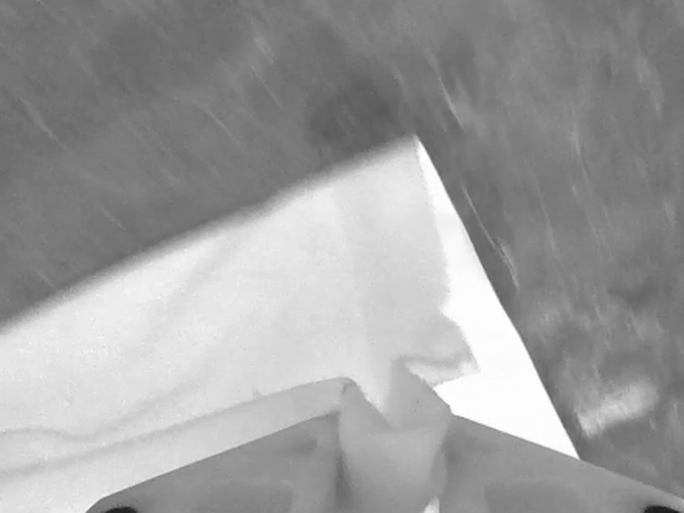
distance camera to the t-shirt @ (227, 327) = 16.3 centimetres
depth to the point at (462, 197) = 14.9 centimetres
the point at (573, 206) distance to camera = 14.7 centimetres
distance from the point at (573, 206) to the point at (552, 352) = 3.9 centimetres
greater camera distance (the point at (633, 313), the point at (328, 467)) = the point at (633, 313)
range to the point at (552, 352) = 15.7 centimetres
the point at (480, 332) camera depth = 15.6 centimetres
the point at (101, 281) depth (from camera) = 16.6 centimetres
